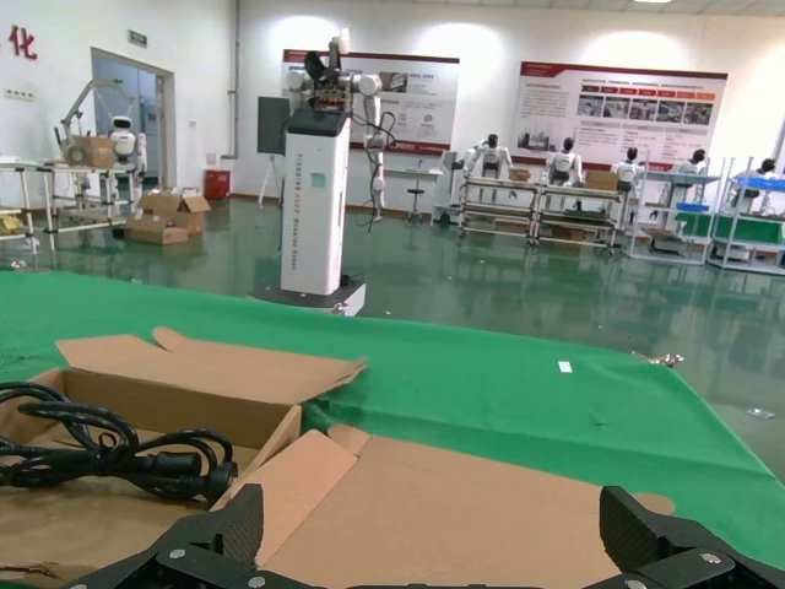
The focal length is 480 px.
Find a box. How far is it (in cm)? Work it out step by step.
Pixel: (601, 180)
Opposite edges: (585, 180), (617, 180)
Apparent size = 617 − 585 = 32 px
True size ≈ 36.0 cm
Distance = focal length × true size / apparent size = 480 × 36.0 / 32 = 540.0 cm
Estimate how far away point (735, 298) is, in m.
4.36
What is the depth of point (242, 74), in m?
6.72
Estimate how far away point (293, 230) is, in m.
2.58
